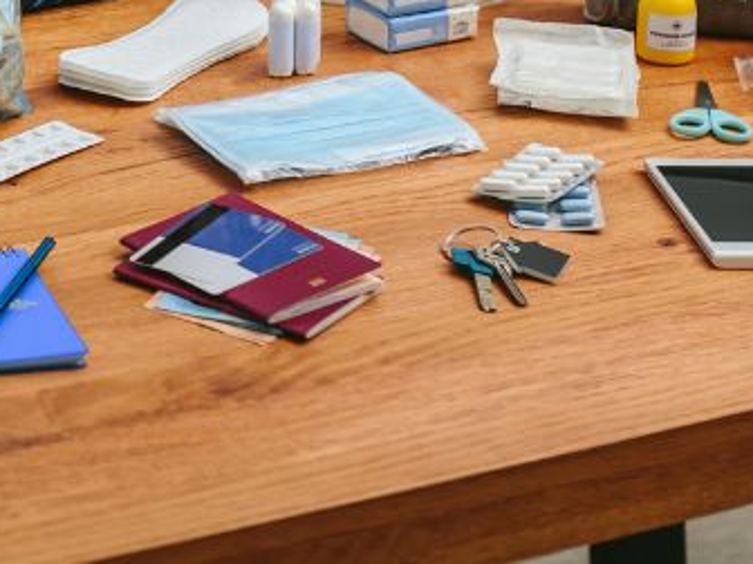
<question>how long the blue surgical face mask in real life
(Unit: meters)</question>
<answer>0.17m</answer>
